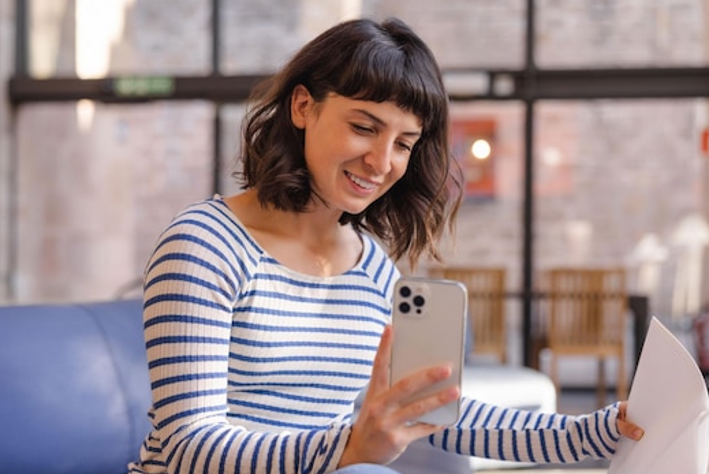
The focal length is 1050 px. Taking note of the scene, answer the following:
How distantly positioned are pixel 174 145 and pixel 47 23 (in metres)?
1.58

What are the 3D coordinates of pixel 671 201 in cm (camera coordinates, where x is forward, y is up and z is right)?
(820, 28, 247)

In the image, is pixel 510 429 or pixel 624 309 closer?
pixel 510 429

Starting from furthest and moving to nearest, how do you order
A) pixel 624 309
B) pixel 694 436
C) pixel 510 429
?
pixel 624 309, pixel 510 429, pixel 694 436

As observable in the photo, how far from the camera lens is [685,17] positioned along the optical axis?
8.21 meters

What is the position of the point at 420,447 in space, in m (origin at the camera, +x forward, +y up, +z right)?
(2.91, -0.58, 0.18)

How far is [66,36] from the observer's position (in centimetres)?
898

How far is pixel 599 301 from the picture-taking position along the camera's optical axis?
7444 mm

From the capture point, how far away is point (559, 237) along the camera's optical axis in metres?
8.29

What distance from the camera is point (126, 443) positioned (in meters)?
2.51

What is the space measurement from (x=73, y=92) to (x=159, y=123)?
76cm

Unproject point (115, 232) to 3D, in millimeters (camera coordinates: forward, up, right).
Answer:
(8793, 34, -1998)

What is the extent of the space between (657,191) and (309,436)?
7.36m

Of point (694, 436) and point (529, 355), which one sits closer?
point (694, 436)

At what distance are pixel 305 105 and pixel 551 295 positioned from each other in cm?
608

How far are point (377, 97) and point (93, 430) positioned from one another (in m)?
1.31

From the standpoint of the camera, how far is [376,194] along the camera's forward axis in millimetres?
1563

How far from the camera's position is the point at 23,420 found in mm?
2273

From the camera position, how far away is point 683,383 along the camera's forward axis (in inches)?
55.0

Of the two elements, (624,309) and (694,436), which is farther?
(624,309)

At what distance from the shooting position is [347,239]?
175 centimetres

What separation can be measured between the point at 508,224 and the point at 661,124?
4.62ft

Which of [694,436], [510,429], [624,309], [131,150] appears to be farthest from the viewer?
[131,150]
